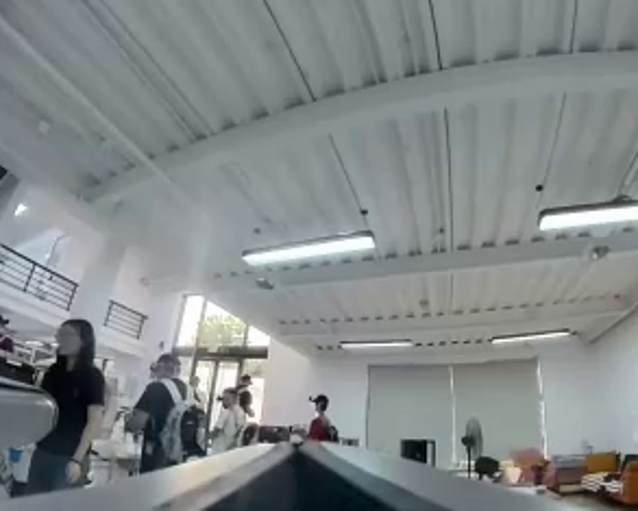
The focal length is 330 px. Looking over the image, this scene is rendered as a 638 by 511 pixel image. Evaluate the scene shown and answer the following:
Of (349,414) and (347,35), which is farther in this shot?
(349,414)

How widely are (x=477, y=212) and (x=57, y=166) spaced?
3.573 meters

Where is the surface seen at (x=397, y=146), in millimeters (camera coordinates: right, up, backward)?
(541, 751, -2217)

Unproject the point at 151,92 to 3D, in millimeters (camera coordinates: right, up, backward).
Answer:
(-1037, 1050, -1835)

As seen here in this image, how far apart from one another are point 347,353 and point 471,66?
4.224 metres

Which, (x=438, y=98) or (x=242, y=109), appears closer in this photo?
(x=438, y=98)

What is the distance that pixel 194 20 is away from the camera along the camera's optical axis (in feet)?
4.800

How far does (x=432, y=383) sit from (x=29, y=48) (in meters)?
5.965

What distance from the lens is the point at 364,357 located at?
4.948 meters

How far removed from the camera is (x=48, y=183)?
84.61 inches

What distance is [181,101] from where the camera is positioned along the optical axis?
190.9 cm

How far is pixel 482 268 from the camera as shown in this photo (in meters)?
3.128

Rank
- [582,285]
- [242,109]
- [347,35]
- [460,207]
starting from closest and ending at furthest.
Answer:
[347,35], [242,109], [460,207], [582,285]

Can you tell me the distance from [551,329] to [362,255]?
3534mm

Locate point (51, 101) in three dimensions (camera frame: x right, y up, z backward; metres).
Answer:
(-1.831, 1.119, -1.791)

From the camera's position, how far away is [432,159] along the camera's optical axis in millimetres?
2294

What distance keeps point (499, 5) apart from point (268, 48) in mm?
1202

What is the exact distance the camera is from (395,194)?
265.5cm

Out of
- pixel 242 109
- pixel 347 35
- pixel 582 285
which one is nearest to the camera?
pixel 347 35

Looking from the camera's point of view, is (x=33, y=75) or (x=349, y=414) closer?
(x=33, y=75)

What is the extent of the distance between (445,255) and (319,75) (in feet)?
7.378

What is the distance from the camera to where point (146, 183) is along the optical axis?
7.496ft

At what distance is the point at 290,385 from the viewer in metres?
4.753
